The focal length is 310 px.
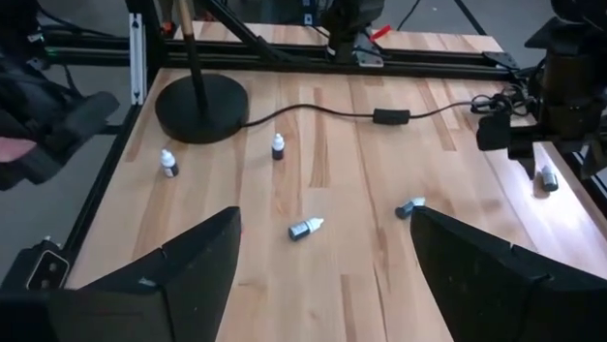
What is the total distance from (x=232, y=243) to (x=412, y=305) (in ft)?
1.117

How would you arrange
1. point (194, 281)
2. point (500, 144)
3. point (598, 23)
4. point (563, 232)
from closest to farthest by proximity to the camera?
point (194, 281), point (598, 23), point (500, 144), point (563, 232)

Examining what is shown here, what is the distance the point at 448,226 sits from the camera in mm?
91

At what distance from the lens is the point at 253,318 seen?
349 mm

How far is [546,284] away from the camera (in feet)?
0.198

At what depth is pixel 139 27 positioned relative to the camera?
1.735 feet

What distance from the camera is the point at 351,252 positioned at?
40.5 centimetres

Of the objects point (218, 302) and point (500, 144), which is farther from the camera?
point (500, 144)

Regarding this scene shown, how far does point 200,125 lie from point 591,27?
0.489m

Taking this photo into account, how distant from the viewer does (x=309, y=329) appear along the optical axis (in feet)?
1.133

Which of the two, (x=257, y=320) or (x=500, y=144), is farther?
(x=500, y=144)

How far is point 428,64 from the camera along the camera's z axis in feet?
2.184

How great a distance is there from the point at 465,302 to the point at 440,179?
440mm

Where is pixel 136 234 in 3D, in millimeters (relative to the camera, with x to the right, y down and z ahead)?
(-213, 81, 400)

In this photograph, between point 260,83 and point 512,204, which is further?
point 260,83

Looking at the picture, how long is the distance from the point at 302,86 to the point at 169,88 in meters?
0.239

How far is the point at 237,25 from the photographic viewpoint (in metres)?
0.562

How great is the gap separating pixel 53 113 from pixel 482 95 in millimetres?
642

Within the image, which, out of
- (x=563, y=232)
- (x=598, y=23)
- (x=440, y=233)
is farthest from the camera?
(x=563, y=232)

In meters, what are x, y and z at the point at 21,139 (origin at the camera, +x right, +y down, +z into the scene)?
(-0.222, -0.024, 0.246)

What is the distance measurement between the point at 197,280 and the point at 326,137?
1.537 ft

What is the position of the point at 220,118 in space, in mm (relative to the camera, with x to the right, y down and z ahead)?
(-134, -84, 508)

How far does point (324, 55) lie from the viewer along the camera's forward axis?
0.663m
